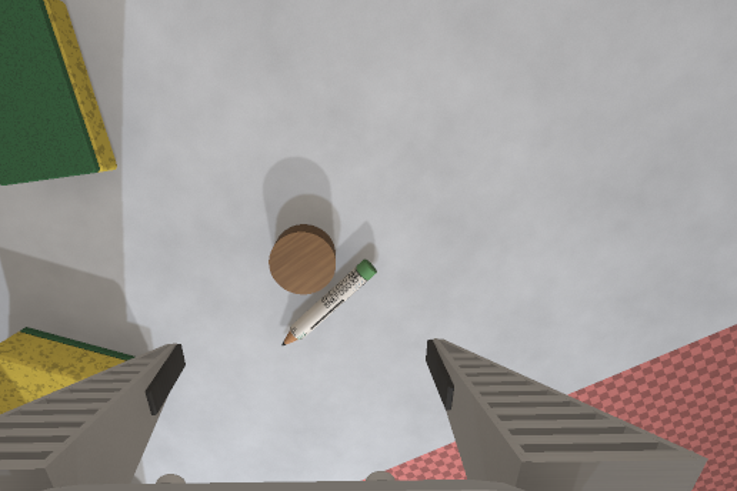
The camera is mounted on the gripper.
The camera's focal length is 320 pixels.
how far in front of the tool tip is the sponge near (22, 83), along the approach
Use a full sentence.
Along the tool axis, the sponge near (22, 83) sits beyond the tool tip by 0.118 metres.

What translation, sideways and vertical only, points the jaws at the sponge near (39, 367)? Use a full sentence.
Getting the TCP in line with the sponge near (39, 367) takes 0.206 metres left and 0.099 metres down.

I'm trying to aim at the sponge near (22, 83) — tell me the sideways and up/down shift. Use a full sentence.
Getting the TCP in line with the sponge near (22, 83) takes 0.173 metres left and 0.095 metres up.

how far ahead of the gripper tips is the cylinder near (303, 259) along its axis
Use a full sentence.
In the gripper's forward direction, the gap from the tips to the cylinder near (303, 259) measures 0.116 metres.

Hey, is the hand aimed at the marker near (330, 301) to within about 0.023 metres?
no

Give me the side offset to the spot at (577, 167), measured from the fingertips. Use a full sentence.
The arm's lateral step to align the jaws with the spot at (577, 167) is 0.181 metres right.

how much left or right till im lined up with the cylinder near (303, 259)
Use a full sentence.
Centering the tool tip on the cylinder near (303, 259) calls for a sideways translation of 0.009 metres left.

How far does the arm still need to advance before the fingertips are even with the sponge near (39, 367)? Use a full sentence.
Moving straight along its axis, the tool tip reaches the level of the sponge near (39, 367) after 0.101 metres.

